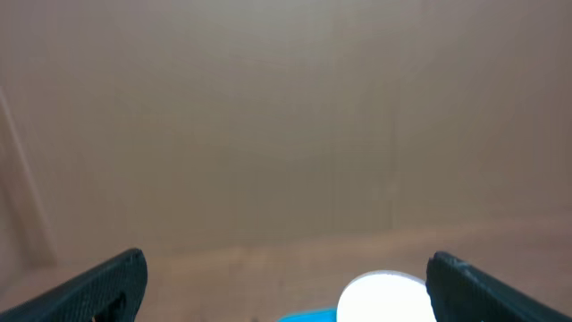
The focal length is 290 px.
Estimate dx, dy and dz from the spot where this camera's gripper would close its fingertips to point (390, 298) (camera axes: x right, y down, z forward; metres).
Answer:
(0.183, 0.206, 0.412)

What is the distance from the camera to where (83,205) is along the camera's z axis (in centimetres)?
65.0

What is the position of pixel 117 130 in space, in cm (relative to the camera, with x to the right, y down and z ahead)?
(-35.6, -6.7, 60.7)

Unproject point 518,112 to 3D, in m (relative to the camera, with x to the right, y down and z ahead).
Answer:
(0.540, -0.115, 0.669)

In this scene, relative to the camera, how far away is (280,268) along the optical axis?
2.086 feet

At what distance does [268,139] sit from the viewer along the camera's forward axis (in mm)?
639

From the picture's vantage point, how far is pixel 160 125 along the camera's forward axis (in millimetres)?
611

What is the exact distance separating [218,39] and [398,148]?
0.457m

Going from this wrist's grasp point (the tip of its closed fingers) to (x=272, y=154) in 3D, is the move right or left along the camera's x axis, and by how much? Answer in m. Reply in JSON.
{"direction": "left", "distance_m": 0.032}

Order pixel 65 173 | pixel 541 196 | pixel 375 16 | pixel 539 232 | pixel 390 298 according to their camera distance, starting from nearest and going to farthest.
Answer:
pixel 390 298
pixel 375 16
pixel 65 173
pixel 539 232
pixel 541 196

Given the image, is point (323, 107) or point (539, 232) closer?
point (323, 107)

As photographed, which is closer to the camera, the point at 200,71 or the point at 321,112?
the point at 200,71

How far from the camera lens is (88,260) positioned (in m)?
0.691

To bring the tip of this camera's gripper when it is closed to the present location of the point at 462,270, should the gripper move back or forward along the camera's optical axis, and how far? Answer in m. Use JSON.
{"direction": "back", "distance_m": 0.017}

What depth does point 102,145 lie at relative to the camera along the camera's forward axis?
61.3 cm

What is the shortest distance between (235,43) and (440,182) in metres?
0.570

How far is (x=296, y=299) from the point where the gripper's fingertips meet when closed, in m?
0.510

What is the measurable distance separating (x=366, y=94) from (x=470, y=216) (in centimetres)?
43.0

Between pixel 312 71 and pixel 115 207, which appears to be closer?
pixel 312 71

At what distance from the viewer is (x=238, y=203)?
2.224 feet

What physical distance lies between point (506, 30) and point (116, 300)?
2.649 feet

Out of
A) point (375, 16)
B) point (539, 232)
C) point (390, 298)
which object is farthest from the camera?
point (539, 232)

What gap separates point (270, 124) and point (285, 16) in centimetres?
21.7

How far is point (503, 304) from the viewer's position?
0.063 metres

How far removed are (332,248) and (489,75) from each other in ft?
1.729

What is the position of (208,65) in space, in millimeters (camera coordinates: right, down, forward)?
(-157, -194, 584)

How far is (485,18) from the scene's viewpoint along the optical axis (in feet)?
1.974
